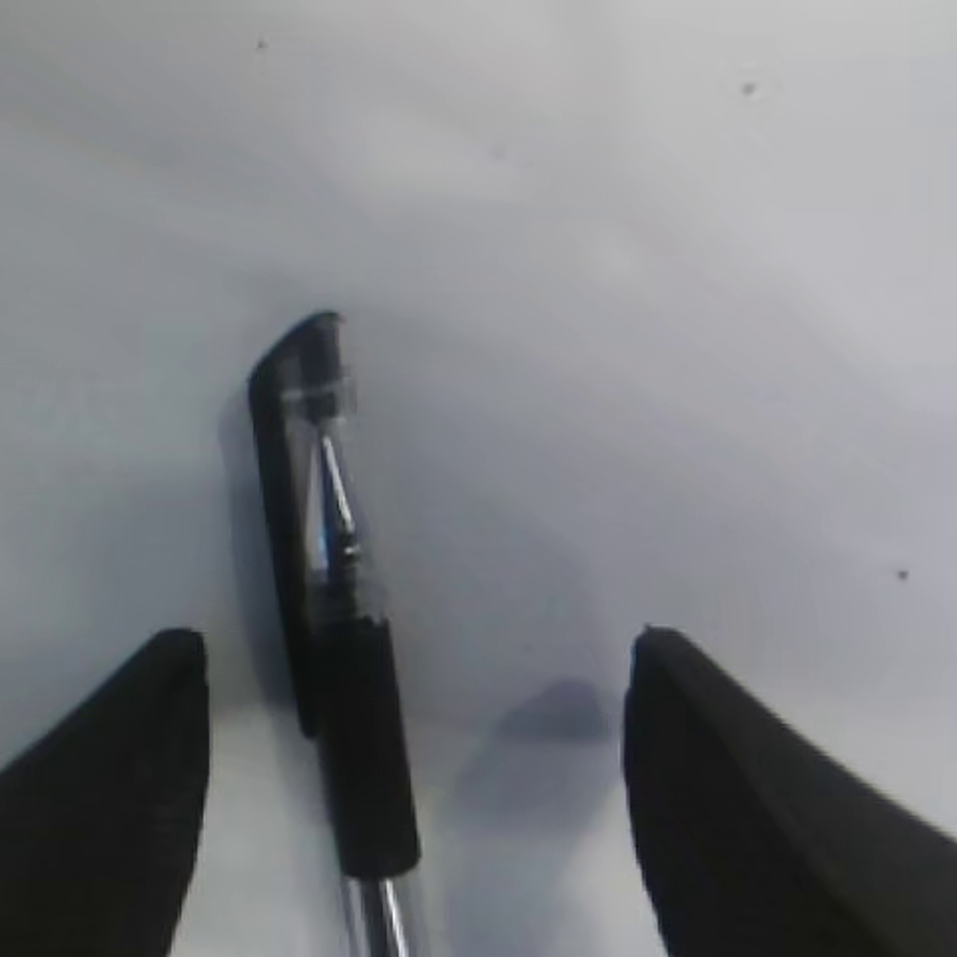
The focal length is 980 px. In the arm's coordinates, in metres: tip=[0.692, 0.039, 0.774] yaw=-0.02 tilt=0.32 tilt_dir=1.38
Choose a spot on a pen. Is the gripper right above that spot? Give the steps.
Pen: at (300, 387)
Spot straight below the gripper: (416, 696)
Offset right in the image ≈ -0.015 m
Offset up in the image ≈ 0.039 m
Image right, in the arm's axes = (cos(yaw), sin(yaw)) = (cos(-0.02), sin(-0.02)) = (1.000, -0.020)
Image up, in the arm's axes = (-sin(yaw), cos(yaw)) = (0.020, 1.000)
Move = offset right * image right + offset up * image up = -0.015 * (1.000, -0.020) + 0.039 * (0.020, 1.000) = (-0.014, 0.039) m
Goal = tip + move = (0.692, 0.039) + (-0.014, 0.039) = (0.678, 0.078) m
Length of the move = sqrt((-0.014)^2 + 0.039^2) = 0.041 m
Lined up (within 0.02 m)? 0.041 >= 0.02, so no
